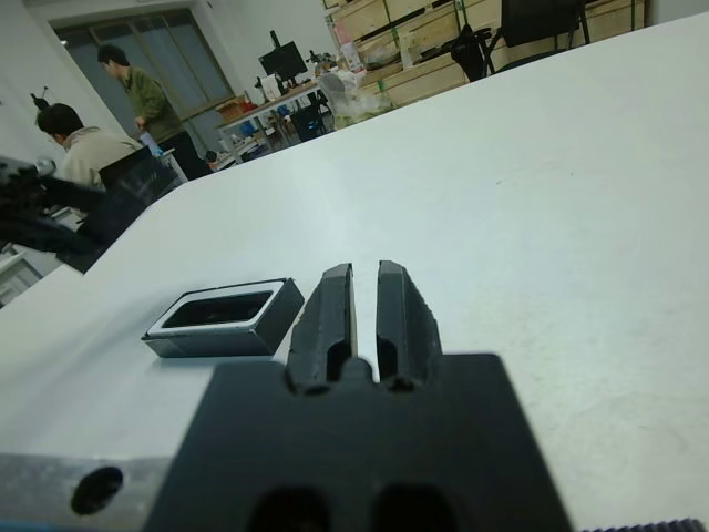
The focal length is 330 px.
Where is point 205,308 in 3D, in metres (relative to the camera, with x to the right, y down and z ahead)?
(-0.113, 0.017, 0.231)

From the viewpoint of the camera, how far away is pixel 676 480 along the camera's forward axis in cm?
8.8

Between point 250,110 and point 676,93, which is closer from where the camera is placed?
point 676,93

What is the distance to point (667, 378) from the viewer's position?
10.9cm

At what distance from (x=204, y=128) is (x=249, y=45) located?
115.1cm

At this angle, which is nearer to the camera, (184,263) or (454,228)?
(454,228)

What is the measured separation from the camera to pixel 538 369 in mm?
129

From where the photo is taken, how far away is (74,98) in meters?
2.943

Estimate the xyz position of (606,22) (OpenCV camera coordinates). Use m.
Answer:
(1.366, -1.487, 1.805)

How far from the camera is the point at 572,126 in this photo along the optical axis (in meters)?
0.286

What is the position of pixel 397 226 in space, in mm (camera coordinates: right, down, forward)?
(25, -47, 265)

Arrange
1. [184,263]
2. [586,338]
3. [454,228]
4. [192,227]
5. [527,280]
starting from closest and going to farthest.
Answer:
[586,338]
[527,280]
[454,228]
[184,263]
[192,227]

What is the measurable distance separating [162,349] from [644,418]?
26.3 centimetres

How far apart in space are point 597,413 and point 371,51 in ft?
9.687

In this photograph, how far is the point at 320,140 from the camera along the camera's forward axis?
67.1cm

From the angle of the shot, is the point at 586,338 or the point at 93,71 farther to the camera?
the point at 93,71

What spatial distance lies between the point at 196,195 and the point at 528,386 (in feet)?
2.459

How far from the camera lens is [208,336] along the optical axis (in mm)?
202

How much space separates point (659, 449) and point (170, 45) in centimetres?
540.8

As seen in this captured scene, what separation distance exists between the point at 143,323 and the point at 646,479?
35.4cm

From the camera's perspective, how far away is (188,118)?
394.5cm

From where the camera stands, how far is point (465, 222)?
9.11 inches

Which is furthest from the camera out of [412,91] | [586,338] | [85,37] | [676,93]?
[85,37]
